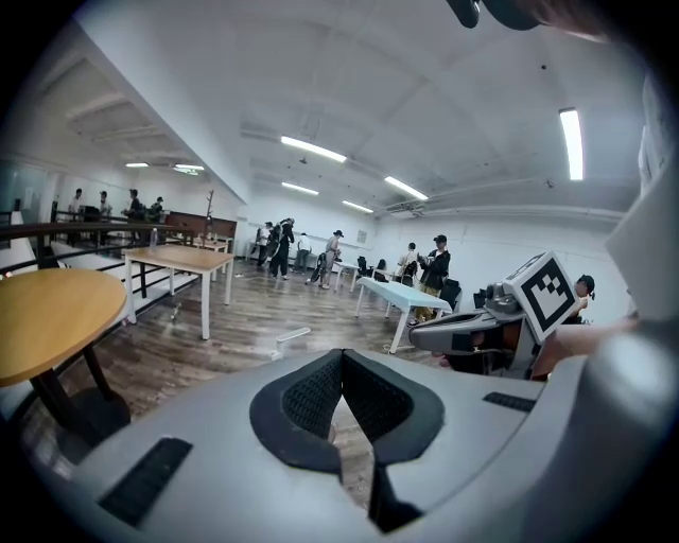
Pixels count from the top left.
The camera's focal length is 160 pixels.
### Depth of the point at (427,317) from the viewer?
2.703 m.

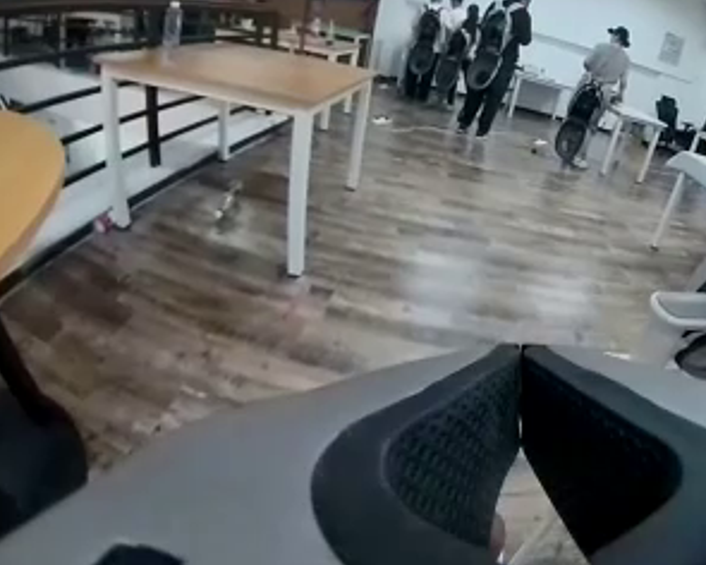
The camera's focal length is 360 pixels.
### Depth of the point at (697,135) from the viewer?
3.103 m.

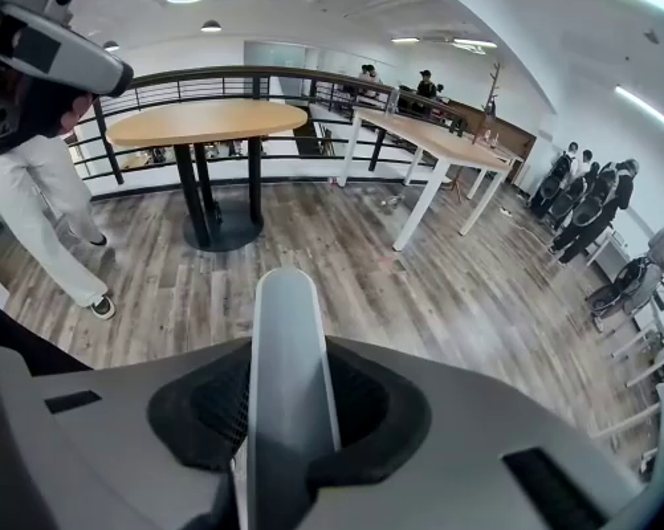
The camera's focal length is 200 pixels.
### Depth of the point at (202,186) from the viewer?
1.102 m.

